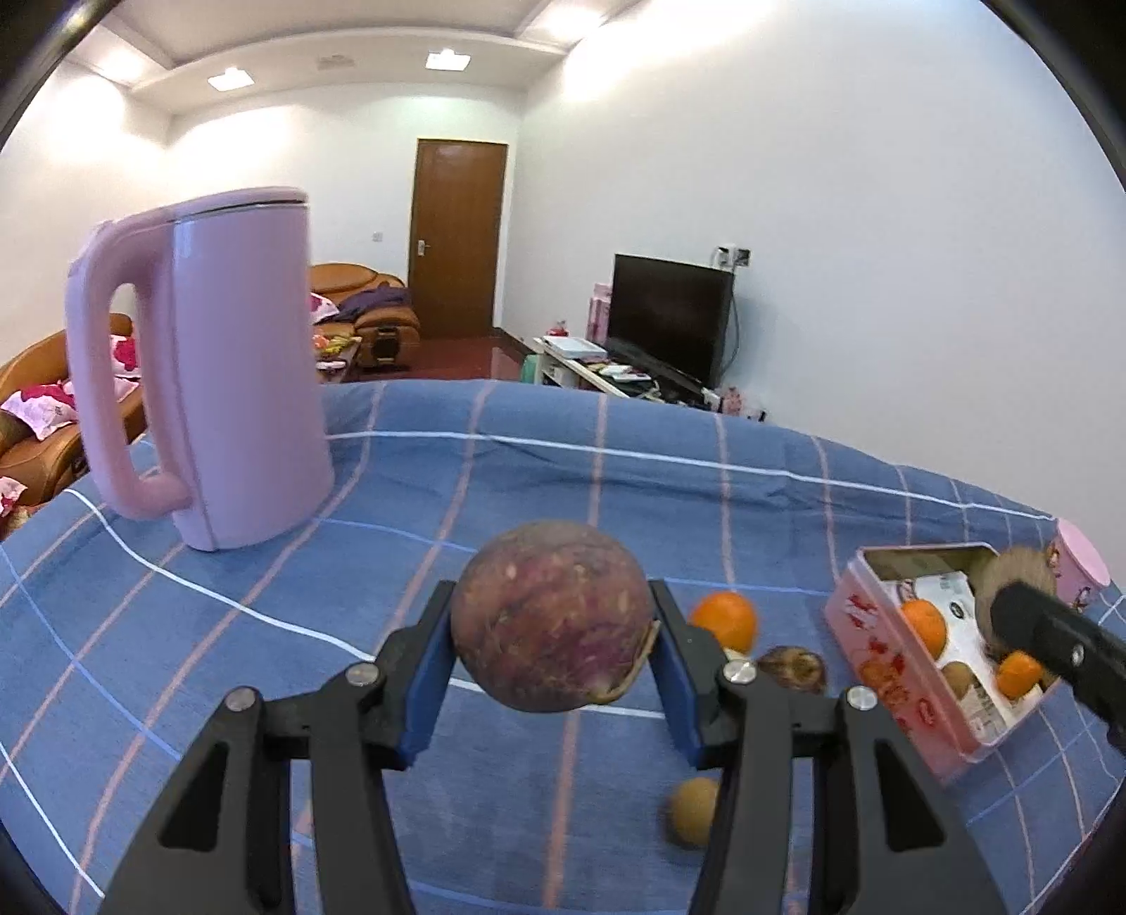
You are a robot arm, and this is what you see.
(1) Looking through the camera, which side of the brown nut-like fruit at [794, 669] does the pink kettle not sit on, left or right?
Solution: Right
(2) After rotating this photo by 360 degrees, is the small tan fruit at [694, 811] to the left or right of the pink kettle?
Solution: Right
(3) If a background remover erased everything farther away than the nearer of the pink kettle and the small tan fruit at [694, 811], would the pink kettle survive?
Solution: No
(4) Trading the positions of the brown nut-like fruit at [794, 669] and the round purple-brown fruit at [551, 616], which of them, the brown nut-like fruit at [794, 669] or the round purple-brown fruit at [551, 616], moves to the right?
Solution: The round purple-brown fruit
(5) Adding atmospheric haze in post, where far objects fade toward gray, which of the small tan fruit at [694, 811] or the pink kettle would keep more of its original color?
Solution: The small tan fruit
